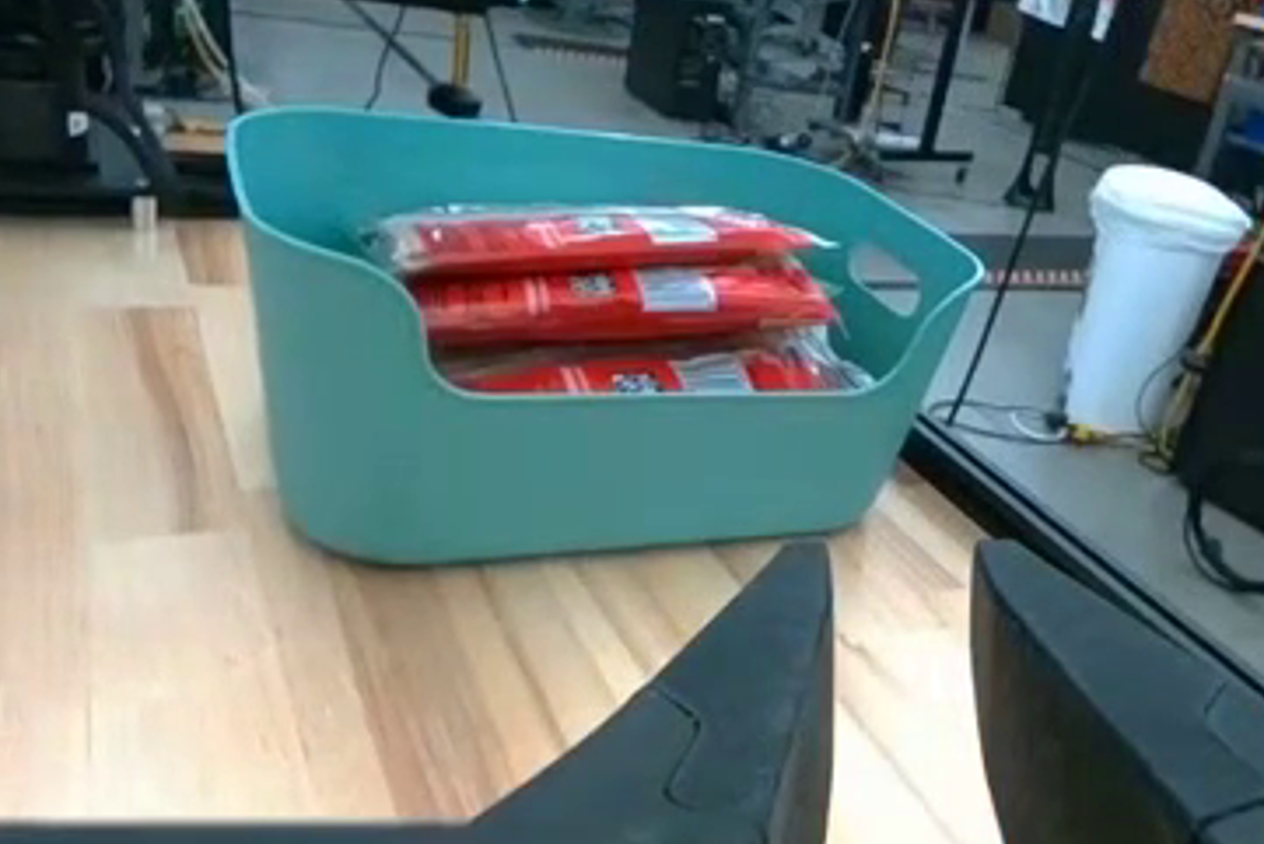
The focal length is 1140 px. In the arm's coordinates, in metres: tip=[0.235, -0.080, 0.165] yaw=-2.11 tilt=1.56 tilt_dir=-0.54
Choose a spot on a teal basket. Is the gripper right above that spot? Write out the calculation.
Teal basket: pixel (435, 474)
Going straight down, the gripper lands: below the image
Error right in the image ≈ -0.108 m
Error up in the image ≈ 0.241 m
Image right, in the arm's axes = (cos(yaw), sin(yaw)) = (cos(-2.11), sin(-2.11)) = (-0.513, -0.858)
Image up, in the arm's axes = (-sin(yaw), cos(yaw)) = (0.858, -0.513)
Move = error right × image right + error up × image up = -0.108 × (-0.513, -0.858) + 0.241 × (0.858, -0.513) = (0.262, -0.031) m
Goal = tip + move = (0.235, -0.080) + (0.262, -0.031) = (0.497, -0.111) m
Length of the move = √(0.262² + (-0.031)²) = 0.264 m
Lined up (within 0.02 m)? 0.264 ≥ 0.02, so no
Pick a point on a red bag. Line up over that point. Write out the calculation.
Red bag: pixel (551, 239)
Going straight down, the gripper lands: below the image
Error right in the image ≈ -0.096 m
Error up in the image ≈ 0.330 m
Image right, in the arm's axes = (cos(yaw), sin(yaw)) = (cos(-2.11), sin(-2.11)) = (-0.513, -0.858)
Image up, in the arm's axes = (-sin(yaw), cos(yaw)) = (0.858, -0.513)
Move = error right × image right + error up × image up = -0.096 × (-0.513, -0.858) + 0.330 × (0.858, -0.513) = (0.332, -0.087) m
Goal = tip + move = (0.235, -0.080) + (0.332, -0.087) = (0.567, -0.167) m
Length of the move = √(0.332² + (-0.087)²) = 0.343 m
Lined up already (within 0.02 m)? 0.343 ≥ 0.02, so no
